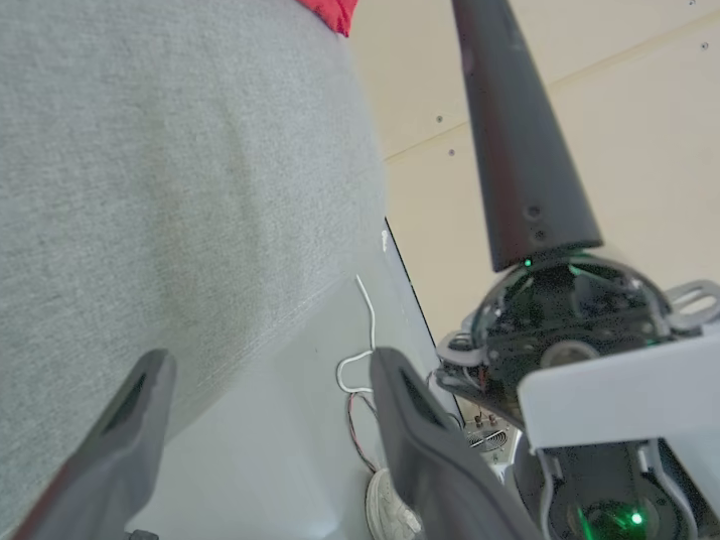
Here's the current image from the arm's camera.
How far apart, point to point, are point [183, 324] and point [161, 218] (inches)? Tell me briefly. 1.8 inches or so.
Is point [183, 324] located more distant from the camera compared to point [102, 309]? yes
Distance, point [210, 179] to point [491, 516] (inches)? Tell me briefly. 7.6 inches
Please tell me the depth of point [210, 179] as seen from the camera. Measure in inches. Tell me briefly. It's roughly 8.8 inches from the lens.
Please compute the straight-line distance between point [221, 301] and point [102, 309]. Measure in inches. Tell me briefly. About 2.8 inches apart.
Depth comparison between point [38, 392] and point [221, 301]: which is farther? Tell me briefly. Looks like point [221, 301].
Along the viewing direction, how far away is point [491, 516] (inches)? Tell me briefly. Roughly 2.6 inches.
